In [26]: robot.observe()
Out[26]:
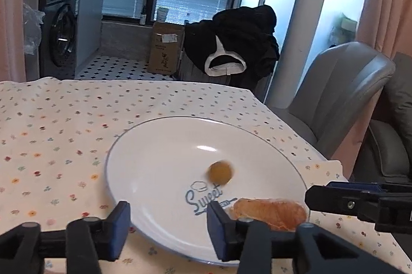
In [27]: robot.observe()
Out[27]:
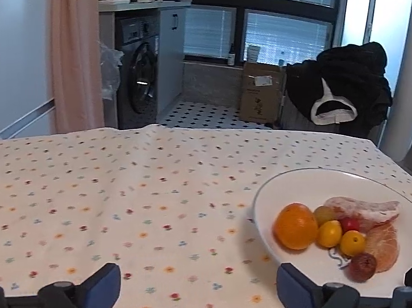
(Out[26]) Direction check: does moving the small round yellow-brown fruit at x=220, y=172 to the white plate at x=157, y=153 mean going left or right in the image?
left

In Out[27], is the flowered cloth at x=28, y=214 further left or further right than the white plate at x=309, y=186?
left

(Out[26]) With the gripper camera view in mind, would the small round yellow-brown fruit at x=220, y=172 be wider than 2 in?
no

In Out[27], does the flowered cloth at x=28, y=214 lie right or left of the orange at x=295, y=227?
left

